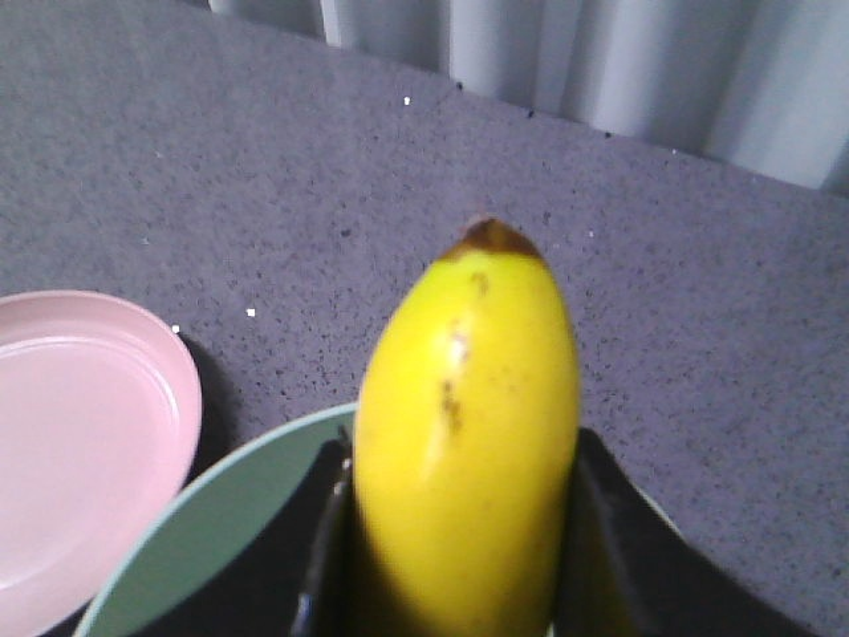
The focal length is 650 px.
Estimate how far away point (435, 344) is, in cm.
9.2
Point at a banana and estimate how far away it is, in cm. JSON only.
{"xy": [467, 418], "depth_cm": 8.7}
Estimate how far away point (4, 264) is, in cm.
41.8
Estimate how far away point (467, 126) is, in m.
0.51
